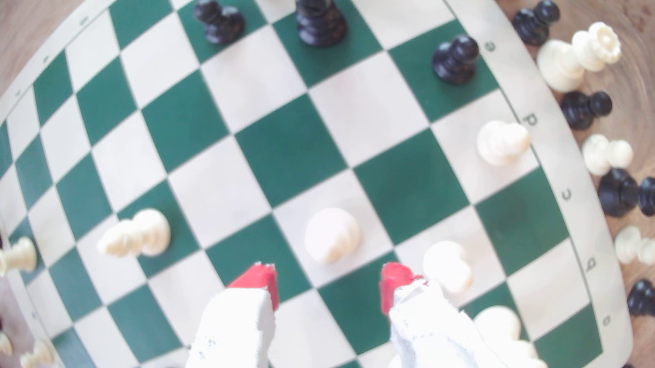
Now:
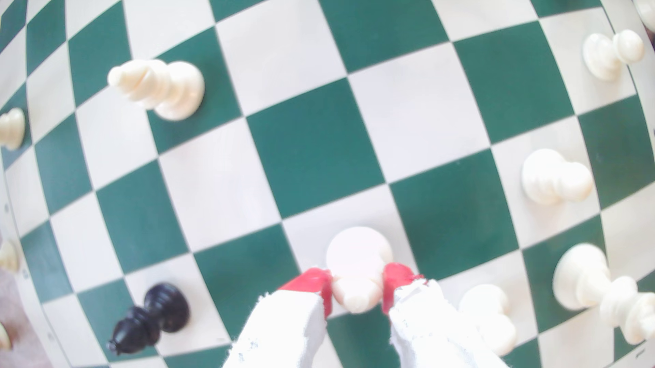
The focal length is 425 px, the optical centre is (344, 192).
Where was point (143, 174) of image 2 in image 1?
[139, 294]
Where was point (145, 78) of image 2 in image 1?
[124, 243]
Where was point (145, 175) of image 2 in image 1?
[141, 294]
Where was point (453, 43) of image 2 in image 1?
[352, 168]
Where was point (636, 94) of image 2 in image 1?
[538, 166]
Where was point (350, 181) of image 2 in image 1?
[287, 290]
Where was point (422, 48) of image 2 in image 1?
[327, 178]
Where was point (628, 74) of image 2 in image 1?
[529, 149]
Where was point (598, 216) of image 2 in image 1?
[504, 282]
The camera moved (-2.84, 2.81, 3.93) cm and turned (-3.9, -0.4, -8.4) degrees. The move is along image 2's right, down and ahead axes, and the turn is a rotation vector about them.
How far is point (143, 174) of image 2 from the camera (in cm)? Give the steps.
Match in image 1: (139, 294)
Lens distortion: too large to triangulate
Estimated depth ≈ 13.5 cm
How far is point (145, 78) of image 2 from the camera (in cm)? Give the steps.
Match in image 1: (124, 243)
Lens distortion: too large to triangulate
Estimated depth ≈ 9.9 cm
